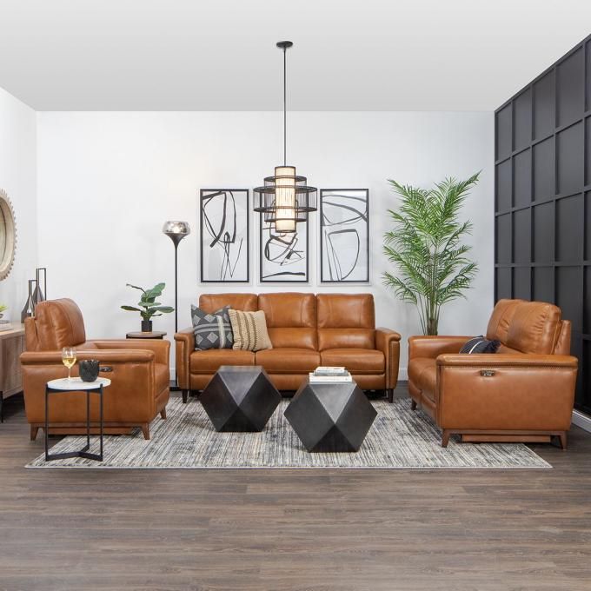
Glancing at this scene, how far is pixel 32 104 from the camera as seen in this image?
668 cm

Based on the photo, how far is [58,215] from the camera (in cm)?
697

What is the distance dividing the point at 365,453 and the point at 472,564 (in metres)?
1.59

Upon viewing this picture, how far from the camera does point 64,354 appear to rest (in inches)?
154

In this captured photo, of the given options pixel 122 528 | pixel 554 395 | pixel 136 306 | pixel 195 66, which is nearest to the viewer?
pixel 122 528

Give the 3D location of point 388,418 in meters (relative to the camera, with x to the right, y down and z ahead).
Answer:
(0.74, 0.99, 5.19)

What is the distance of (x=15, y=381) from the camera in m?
5.35

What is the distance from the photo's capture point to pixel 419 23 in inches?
175

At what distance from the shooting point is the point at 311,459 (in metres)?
4.03

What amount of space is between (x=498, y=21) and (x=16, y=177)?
467cm

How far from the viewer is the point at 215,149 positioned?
22.8 ft

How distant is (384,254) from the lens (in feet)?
22.9

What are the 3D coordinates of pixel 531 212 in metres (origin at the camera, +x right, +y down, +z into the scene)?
(2.15, -0.76, 5.89)

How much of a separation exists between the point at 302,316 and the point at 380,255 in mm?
1194

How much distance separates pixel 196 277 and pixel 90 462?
331 cm

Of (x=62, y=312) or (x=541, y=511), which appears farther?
(x=62, y=312)

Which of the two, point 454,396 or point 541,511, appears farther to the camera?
point 454,396

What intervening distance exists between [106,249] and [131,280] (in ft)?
1.40

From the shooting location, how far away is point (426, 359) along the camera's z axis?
5430 mm

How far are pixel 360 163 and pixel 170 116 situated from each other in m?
2.09

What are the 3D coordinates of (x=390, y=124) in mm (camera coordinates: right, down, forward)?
(1024, -1838, 6973)

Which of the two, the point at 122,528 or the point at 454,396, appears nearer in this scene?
the point at 122,528

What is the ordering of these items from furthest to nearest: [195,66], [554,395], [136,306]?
[136,306] → [195,66] → [554,395]
